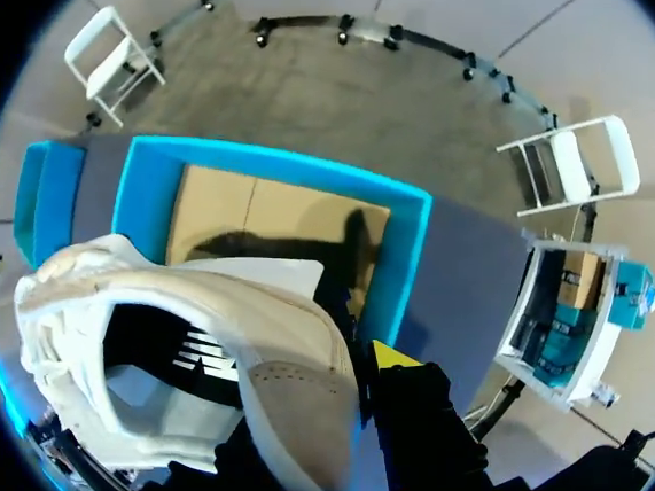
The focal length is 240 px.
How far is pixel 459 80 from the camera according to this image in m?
1.097

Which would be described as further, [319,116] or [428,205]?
[319,116]

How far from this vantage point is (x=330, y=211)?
14.12 inches

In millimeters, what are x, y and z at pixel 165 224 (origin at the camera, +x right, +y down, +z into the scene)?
(-276, -38, 343)

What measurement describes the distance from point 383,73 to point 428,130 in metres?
0.425

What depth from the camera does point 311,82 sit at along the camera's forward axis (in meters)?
1.096

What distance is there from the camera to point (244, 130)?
43.68 inches

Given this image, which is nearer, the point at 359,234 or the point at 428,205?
the point at 428,205

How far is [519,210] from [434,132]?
735 millimetres

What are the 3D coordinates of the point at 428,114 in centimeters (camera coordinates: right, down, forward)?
(53.8, -73.8, 111.2)

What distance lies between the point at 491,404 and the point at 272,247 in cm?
197.9

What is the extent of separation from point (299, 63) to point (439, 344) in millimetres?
1459

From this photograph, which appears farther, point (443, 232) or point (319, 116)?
point (319, 116)

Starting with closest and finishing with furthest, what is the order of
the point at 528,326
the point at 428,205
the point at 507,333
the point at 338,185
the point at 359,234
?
the point at 428,205, the point at 338,185, the point at 359,234, the point at 528,326, the point at 507,333

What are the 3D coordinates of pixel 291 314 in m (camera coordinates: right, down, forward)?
(-0.013, 0.025, 0.084)

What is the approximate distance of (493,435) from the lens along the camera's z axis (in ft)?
3.462

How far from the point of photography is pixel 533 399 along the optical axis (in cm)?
94.7

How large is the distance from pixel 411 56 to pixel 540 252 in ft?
4.798

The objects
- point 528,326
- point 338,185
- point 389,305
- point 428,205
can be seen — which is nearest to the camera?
point 428,205

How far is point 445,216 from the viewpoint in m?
0.367

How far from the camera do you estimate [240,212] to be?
1.174 ft

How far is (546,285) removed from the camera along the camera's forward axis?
3.035 feet

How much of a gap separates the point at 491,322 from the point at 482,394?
1.462 metres
